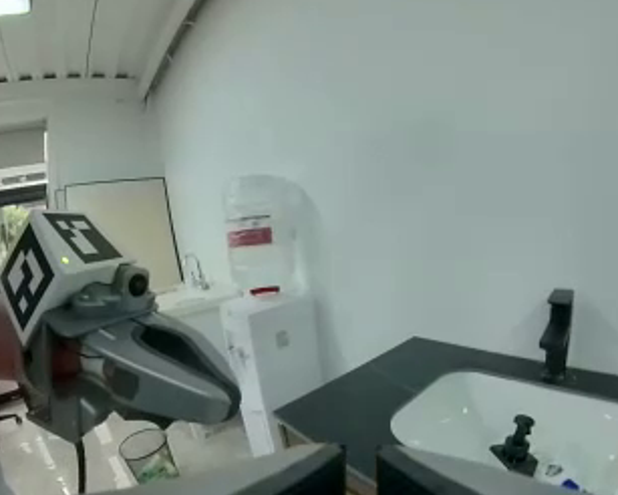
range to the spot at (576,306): 0.459 meters.
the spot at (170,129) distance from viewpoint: 2.528 meters.
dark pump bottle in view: Yes.
